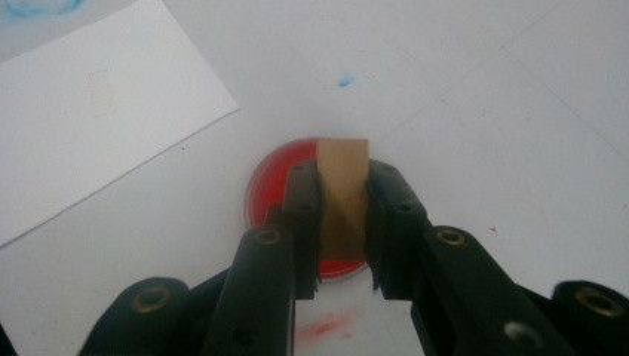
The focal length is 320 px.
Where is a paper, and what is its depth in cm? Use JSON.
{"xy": [114, 91], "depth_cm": 19.6}
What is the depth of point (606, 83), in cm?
23.5
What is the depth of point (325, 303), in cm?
17.0
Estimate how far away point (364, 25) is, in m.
0.229
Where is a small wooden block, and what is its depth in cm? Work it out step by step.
Pixel: (341, 153)
Endpoints: (343, 140), (343, 258)
Size in pixels = 258 - 140 = 118 px
Actual size ≈ 3.5 cm
Distance from the camera = focal length * actual size / size in pixels = 320 * 3.5 / 118 = 9.5 cm
